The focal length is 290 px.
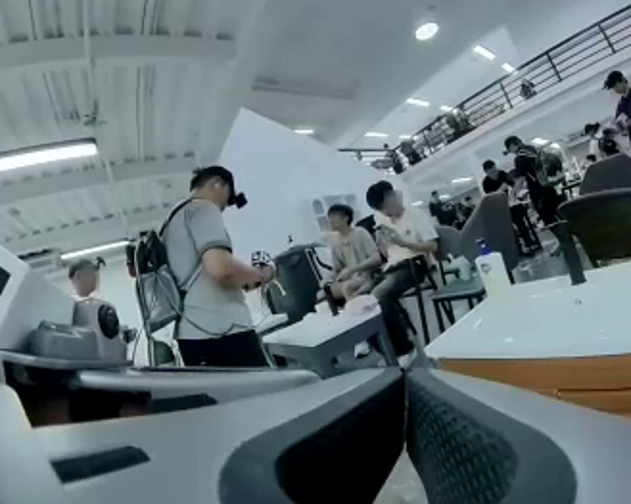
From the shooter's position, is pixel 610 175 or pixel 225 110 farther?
pixel 225 110

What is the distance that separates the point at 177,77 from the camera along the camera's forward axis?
2178mm

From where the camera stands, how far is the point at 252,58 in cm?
193.5

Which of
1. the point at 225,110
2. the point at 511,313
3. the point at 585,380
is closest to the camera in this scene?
the point at 585,380

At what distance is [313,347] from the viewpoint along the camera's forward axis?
123.2 cm

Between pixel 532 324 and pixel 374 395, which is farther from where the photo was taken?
pixel 532 324

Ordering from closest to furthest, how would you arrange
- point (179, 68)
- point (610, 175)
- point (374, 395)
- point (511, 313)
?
1. point (374, 395)
2. point (511, 313)
3. point (610, 175)
4. point (179, 68)

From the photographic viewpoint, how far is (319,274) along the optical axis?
9.909 ft

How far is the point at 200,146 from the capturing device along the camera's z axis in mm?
3251

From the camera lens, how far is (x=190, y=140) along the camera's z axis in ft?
10.603

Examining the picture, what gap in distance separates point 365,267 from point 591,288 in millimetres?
1966

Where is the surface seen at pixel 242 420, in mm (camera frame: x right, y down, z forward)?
(-21, 44, 74)

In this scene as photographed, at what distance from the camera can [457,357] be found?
0.579m

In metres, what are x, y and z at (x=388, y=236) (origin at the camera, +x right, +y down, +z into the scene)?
(0.478, -0.101, 1.884)

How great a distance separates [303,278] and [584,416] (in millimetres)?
2875

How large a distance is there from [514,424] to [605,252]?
1125mm

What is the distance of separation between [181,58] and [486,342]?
2.337 meters

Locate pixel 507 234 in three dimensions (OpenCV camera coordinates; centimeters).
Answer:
(88.5, -7.3, 114.1)

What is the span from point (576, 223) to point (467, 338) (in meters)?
0.644

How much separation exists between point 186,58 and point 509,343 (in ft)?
7.765

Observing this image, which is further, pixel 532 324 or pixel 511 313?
pixel 511 313

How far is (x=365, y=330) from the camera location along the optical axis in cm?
133.1

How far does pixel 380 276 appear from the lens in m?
1.924
